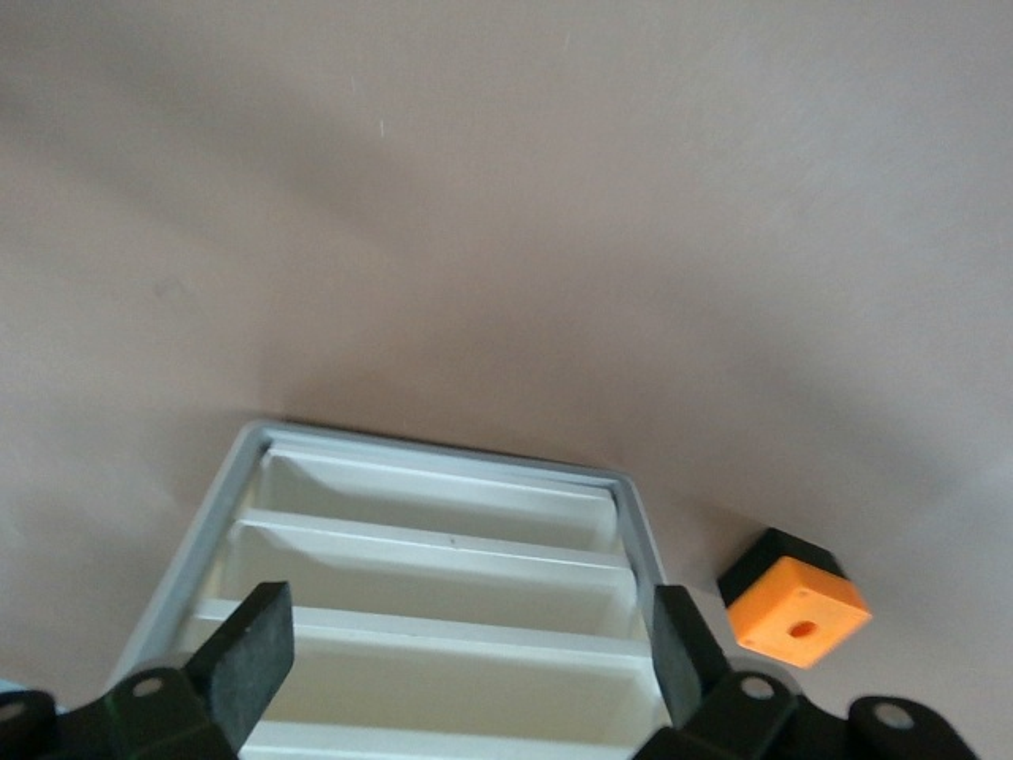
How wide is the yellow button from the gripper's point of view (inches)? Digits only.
3.4
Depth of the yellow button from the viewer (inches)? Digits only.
18.2
